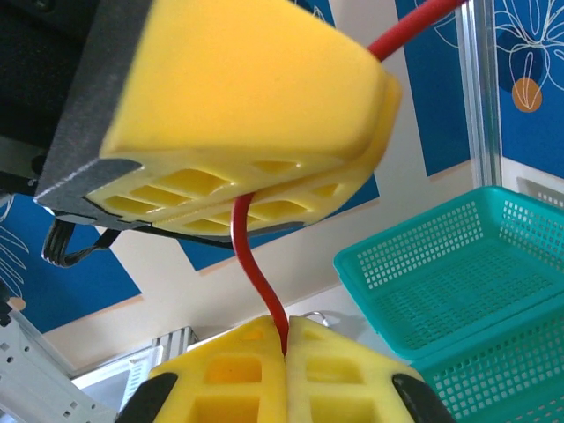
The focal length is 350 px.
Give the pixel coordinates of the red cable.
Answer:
(256,273)

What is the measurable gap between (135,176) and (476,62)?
0.718m

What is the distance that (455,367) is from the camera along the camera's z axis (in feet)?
1.344

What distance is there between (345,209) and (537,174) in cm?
34.9

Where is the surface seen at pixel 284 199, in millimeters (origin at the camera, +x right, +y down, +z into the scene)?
(1, -2, 65)

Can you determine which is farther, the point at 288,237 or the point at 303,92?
the point at 288,237

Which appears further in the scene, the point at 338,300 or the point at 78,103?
the point at 338,300

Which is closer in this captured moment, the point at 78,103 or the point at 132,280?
the point at 78,103

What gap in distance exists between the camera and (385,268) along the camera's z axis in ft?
2.167

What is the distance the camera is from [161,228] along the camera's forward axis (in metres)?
0.088

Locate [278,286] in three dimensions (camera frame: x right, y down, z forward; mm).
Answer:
(-5, 168, 775)

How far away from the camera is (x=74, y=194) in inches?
2.64

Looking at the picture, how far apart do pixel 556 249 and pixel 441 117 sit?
30.3 cm

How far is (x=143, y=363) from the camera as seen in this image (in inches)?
28.74

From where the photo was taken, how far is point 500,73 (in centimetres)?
60.5

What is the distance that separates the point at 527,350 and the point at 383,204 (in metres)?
0.373

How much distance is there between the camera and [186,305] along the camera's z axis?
75.7 centimetres

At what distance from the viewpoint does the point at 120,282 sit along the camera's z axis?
706 millimetres
